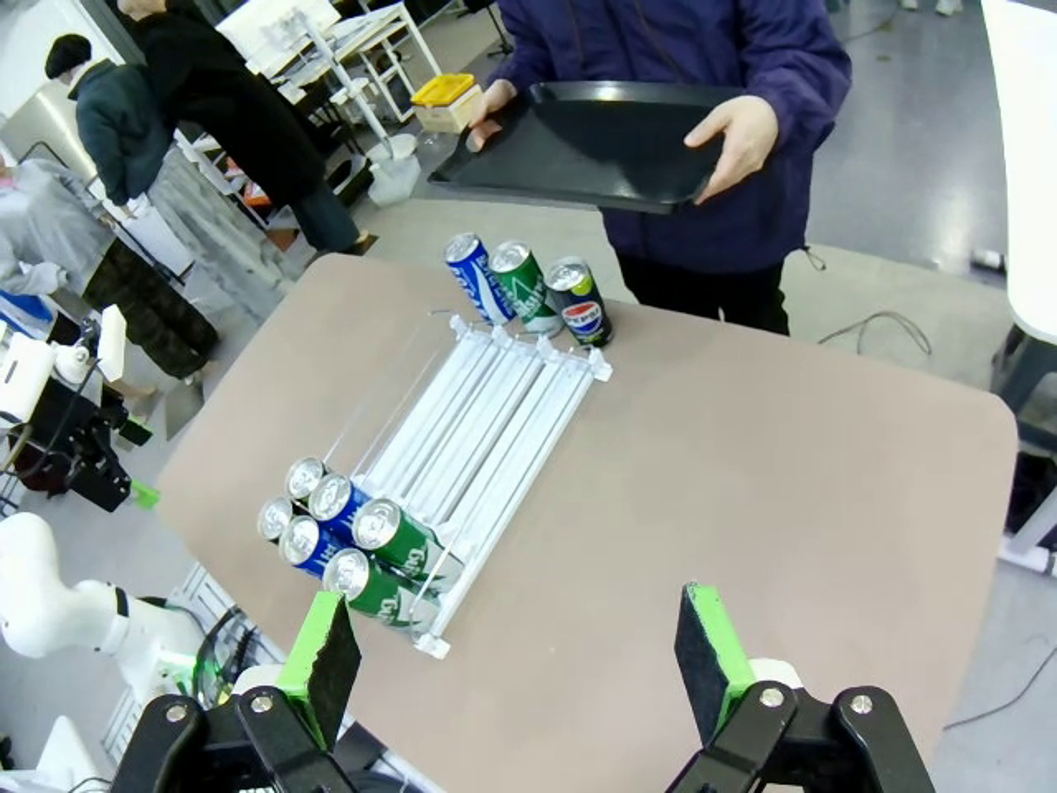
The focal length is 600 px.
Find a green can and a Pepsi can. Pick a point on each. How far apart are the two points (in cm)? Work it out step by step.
Green can: at (383, 529), depth: about 51.5 cm
Pepsi can: at (570, 281), depth: about 64.1 cm
Gap in the image plane: about 30.2 cm
Depth gap = 64.1 - 51.5 = 12.6 cm
Straight-line distance = sqrt(gap in the image plane^2 + depth gap^2) = sqrt(30.2^2 + 12.6^2) = 32.7 cm
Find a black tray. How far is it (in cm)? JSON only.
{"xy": [600, 144], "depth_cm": 58.4}
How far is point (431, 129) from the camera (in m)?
3.18
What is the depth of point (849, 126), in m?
2.09
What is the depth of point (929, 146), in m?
1.89
